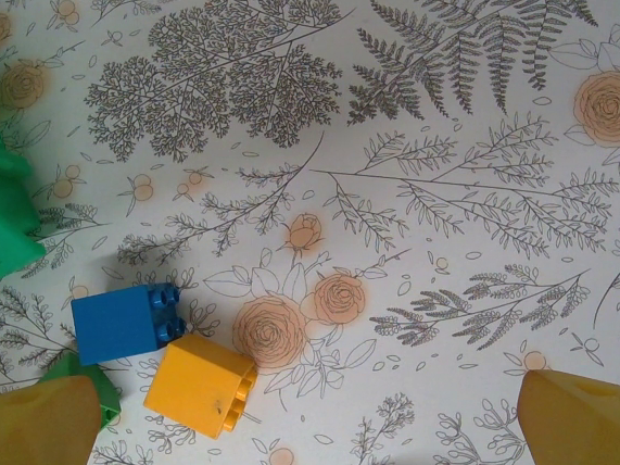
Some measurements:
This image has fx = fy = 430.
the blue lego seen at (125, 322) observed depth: 197 mm
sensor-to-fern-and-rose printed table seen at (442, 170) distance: 226 mm
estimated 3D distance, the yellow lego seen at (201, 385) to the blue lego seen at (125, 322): 46 mm
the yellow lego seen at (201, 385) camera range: 193 mm
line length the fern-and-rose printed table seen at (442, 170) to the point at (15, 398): 204 mm
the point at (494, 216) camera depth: 222 mm
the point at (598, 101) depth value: 223 mm
